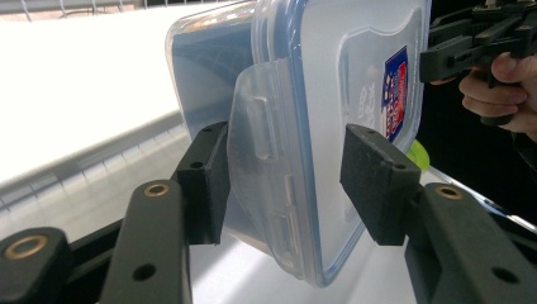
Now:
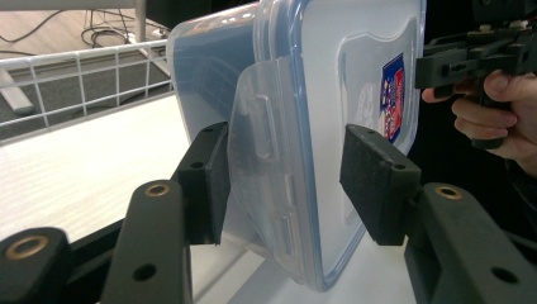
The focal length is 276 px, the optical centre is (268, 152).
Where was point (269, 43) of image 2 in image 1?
moved
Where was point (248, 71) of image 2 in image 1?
moved
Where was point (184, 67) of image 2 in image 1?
moved
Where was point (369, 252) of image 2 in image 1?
hidden
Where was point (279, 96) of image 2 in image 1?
moved
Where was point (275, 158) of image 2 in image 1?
moved
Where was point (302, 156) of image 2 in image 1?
moved
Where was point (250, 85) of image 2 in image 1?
moved
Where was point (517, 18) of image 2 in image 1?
out of view
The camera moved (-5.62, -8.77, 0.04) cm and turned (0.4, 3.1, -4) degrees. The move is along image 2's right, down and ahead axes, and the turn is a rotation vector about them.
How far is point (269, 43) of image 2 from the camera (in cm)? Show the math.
In image 1: it moved, so can't triangulate
Estimated depth ~ 9.4 cm
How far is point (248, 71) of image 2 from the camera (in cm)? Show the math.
In image 1: it moved, so can't triangulate
Estimated depth ~ 10.1 cm
